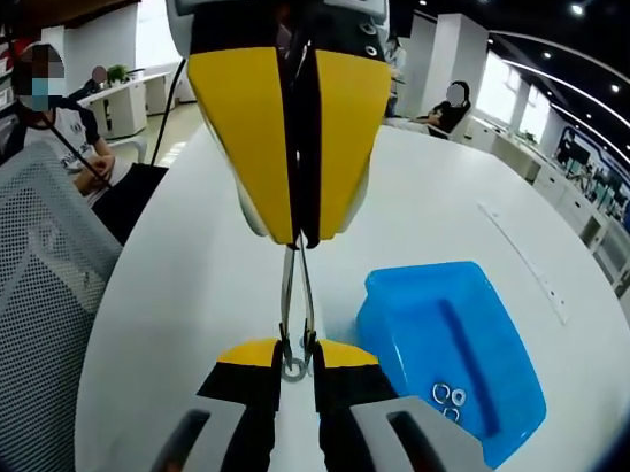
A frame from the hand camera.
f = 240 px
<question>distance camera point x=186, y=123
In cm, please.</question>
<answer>Roughly 275.7 centimeters.</answer>
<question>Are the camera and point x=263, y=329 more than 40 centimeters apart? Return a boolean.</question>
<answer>False</answer>
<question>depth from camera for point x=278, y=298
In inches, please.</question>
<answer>Roughly 8.0 inches.</answer>
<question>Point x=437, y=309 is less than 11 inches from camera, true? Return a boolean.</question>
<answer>True</answer>
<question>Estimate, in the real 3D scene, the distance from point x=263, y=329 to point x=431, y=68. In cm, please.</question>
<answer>Roughly 473.0 centimeters.</answer>
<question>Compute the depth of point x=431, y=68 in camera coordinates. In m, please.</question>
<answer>Roughly 3.160 meters.</answer>
